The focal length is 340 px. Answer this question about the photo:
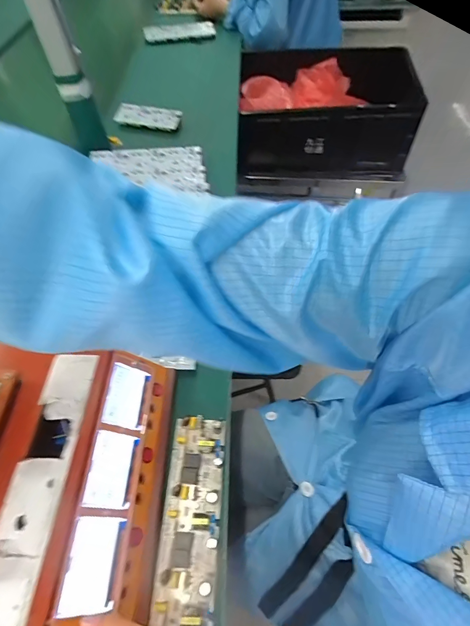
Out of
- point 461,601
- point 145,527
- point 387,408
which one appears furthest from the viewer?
point 145,527

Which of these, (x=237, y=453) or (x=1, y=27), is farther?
(x=1, y=27)

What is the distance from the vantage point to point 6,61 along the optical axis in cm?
151.3

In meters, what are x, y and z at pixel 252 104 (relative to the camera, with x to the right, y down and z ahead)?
(0.051, -0.592, 0.953)

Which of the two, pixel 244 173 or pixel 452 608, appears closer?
pixel 452 608

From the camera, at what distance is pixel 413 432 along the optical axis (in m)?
0.23

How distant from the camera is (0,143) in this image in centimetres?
16.1

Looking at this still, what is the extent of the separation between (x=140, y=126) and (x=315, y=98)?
0.65 meters

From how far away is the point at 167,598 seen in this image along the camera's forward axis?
0.34 m

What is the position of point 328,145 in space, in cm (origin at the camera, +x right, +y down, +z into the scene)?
(28.9, -51.9, 103.9)

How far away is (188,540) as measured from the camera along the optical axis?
369 mm

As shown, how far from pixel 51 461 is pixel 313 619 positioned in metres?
0.41

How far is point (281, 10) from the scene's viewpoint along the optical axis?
0.95 meters

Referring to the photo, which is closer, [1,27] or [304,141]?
[304,141]

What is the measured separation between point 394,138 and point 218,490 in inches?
42.73

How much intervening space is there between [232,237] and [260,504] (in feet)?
1.59

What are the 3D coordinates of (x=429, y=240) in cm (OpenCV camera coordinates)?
(10.1, -3.7, 17.4)

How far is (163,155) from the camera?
723 mm

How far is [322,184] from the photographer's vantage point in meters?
1.16

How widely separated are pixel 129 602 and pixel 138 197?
1.241 ft

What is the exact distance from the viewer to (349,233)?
0.19 metres

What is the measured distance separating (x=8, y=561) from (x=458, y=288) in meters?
0.40

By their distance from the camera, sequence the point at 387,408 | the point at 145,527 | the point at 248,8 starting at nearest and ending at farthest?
1. the point at 387,408
2. the point at 145,527
3. the point at 248,8
